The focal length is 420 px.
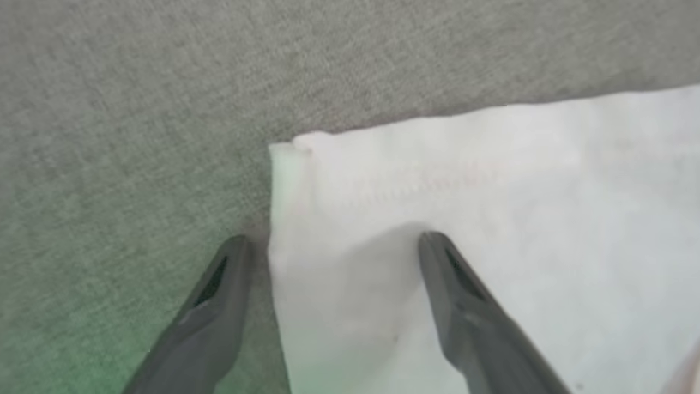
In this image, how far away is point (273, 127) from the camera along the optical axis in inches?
4.45

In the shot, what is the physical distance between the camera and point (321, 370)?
0.104 m

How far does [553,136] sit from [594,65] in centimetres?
4.2

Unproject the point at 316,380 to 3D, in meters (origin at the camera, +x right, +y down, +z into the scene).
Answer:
(-0.008, 0.045, 0.104)

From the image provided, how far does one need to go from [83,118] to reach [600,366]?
0.150 m

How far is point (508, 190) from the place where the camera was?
0.376 ft

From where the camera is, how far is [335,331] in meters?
0.102

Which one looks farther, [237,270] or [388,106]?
[388,106]

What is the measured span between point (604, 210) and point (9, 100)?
0.528ft

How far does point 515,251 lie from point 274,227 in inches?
2.54

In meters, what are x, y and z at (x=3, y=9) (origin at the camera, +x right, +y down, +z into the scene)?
(-0.092, -0.050, 0.104)

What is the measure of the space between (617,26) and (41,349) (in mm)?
197

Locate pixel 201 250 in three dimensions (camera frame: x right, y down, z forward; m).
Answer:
(-0.038, 0.013, 0.106)

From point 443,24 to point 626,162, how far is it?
0.067m

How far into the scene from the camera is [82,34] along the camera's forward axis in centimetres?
10.7

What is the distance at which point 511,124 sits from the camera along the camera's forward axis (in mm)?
116

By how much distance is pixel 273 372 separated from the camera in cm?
10.6

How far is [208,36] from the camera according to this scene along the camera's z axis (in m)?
0.114

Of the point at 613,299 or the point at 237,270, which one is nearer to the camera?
the point at 237,270

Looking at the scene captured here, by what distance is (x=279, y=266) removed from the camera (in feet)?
0.338

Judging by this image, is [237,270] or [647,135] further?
[647,135]
